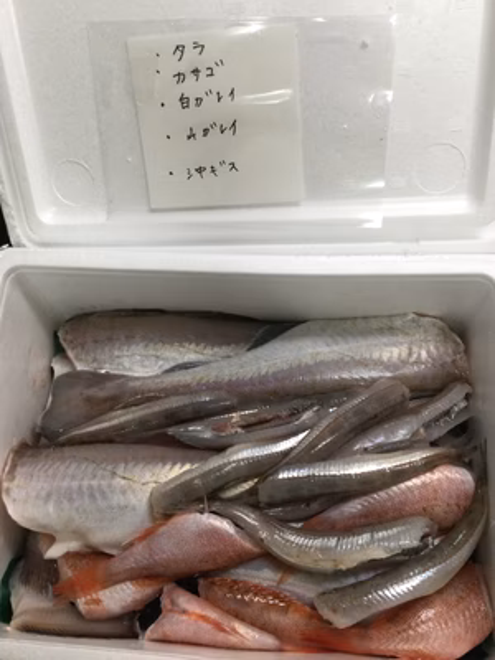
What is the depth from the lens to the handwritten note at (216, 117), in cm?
41.2
